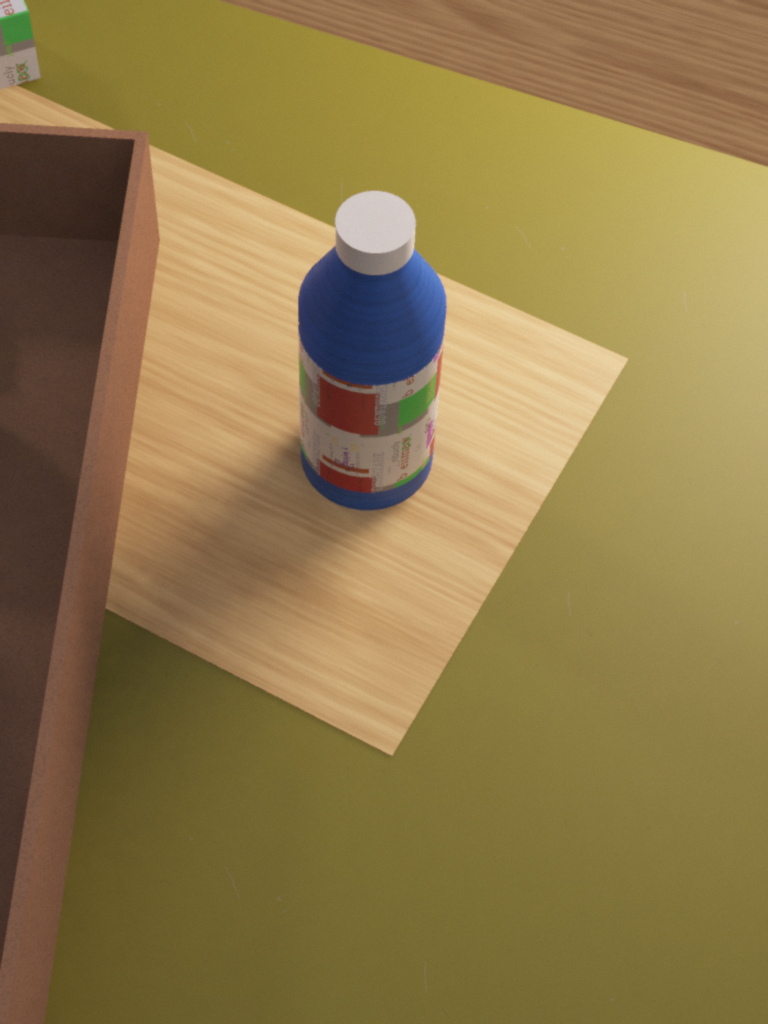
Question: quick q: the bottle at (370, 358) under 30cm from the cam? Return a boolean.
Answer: False

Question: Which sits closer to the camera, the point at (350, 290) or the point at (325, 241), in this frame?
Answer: point at (350, 290)

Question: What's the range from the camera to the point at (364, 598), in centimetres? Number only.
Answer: 81.1

